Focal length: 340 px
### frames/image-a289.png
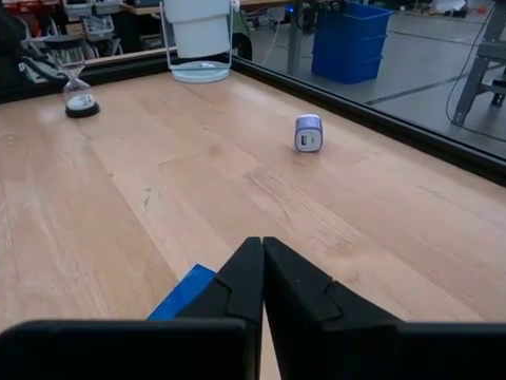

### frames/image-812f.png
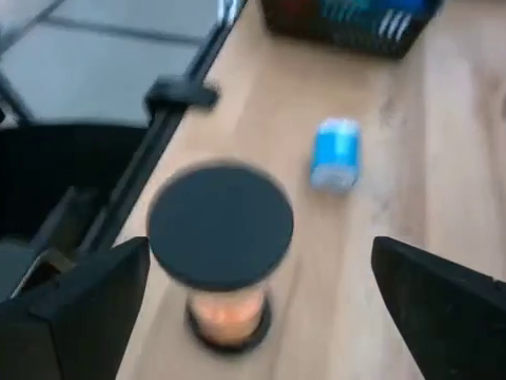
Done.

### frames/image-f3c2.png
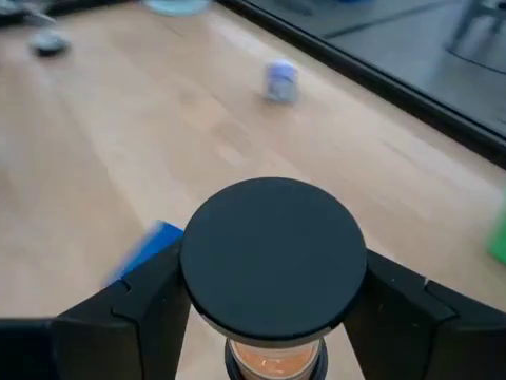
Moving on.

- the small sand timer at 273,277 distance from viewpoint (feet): 0.3
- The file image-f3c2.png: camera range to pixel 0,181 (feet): 0.9
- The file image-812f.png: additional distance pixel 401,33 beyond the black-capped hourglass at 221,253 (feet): 0.6
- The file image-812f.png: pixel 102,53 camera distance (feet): 4.7
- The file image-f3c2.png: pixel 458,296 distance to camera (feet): 0.2
